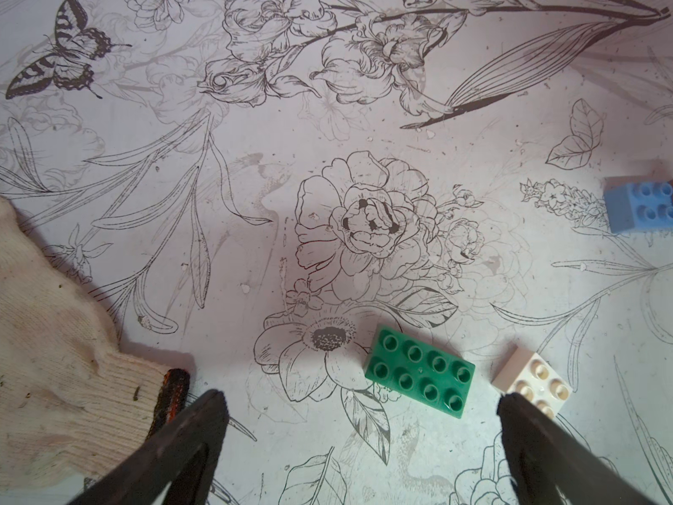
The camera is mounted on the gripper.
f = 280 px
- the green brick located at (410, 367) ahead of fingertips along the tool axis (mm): 64
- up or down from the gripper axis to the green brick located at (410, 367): down
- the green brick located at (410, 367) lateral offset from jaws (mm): 28 right
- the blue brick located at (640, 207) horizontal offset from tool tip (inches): 8 right
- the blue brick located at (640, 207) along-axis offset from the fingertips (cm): 13
